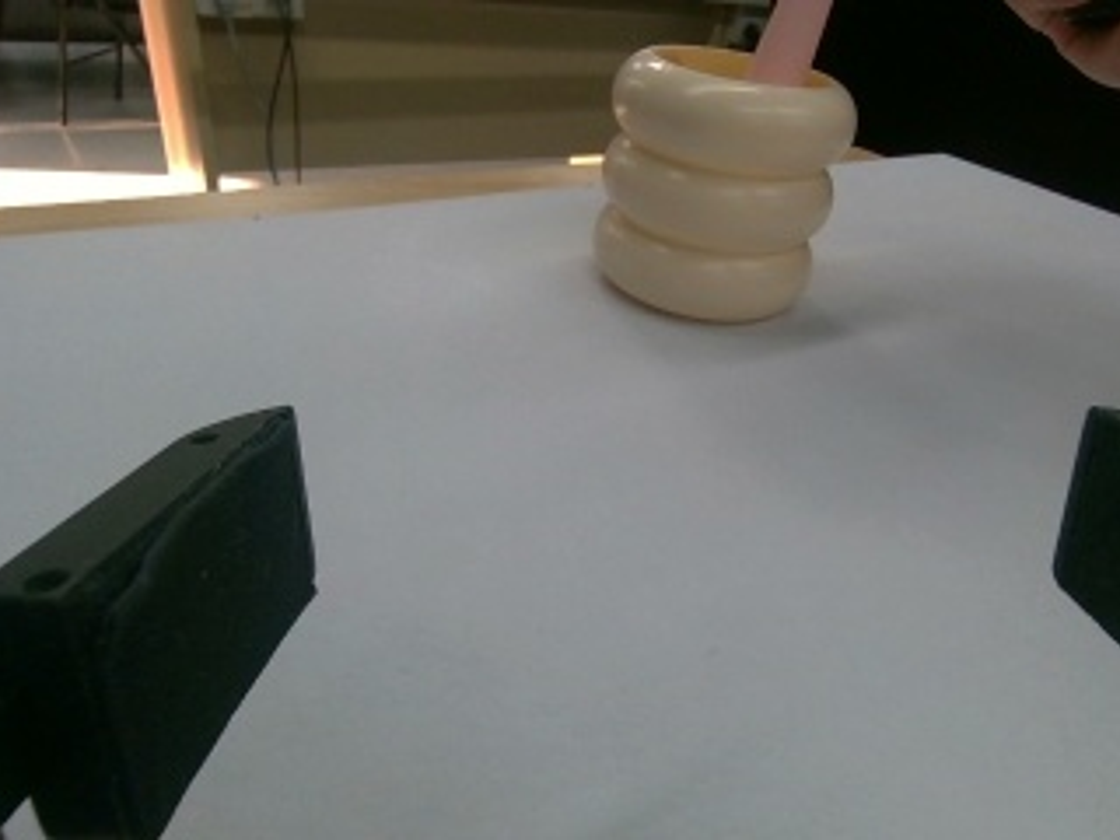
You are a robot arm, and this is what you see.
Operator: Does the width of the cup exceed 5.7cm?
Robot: Yep
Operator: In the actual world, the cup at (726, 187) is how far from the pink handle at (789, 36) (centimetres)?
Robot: 6.8cm
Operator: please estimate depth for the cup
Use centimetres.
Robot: 29.9cm
